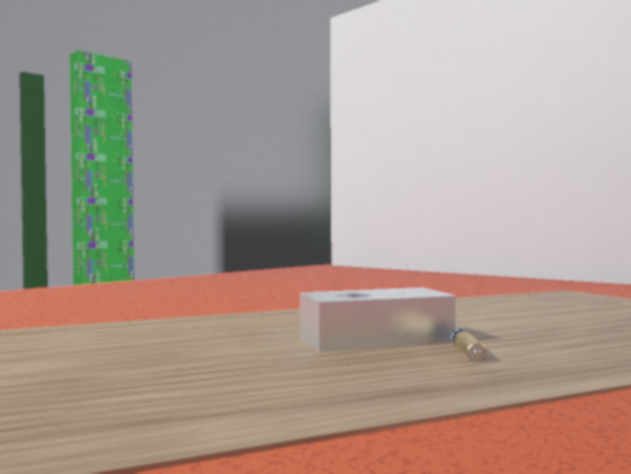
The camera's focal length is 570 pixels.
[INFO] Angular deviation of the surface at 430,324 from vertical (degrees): 0
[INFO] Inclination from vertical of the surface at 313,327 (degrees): 0
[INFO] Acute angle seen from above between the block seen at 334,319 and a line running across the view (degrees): 16
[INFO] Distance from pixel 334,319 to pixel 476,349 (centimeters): 8
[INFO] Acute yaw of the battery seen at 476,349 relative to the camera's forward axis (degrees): 2
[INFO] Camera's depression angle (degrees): 1
